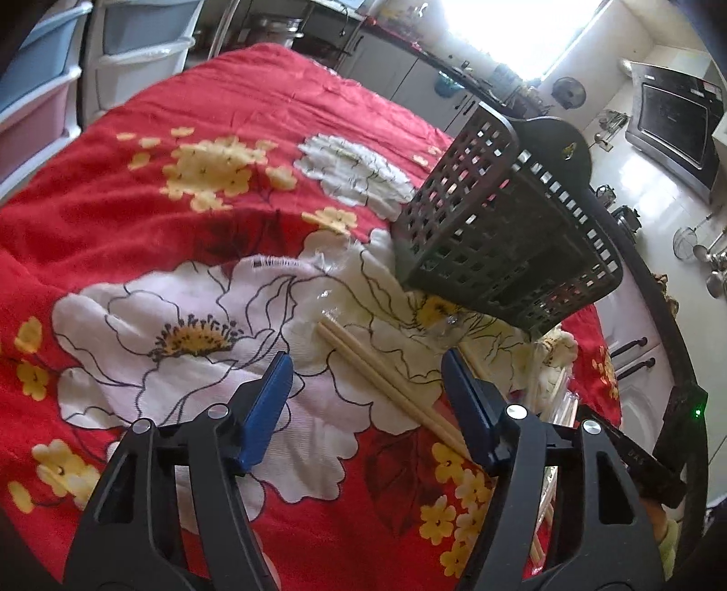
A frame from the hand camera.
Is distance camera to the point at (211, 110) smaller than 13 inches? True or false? true
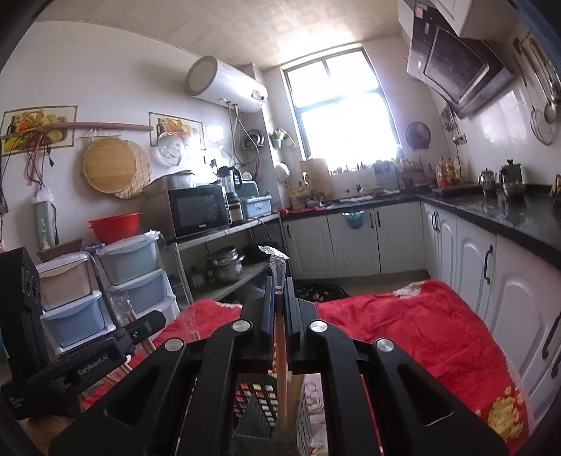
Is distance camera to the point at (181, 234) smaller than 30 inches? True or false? false
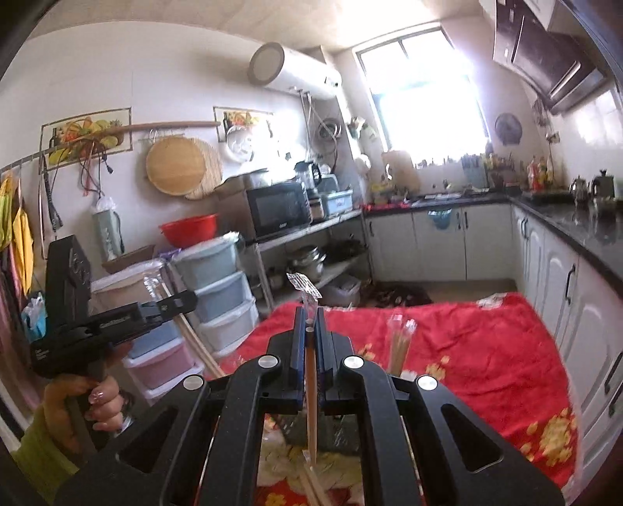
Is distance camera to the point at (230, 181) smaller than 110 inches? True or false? true
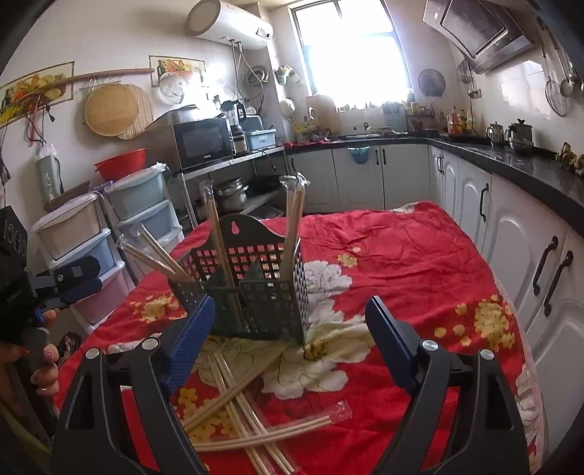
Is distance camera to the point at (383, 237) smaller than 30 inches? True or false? true
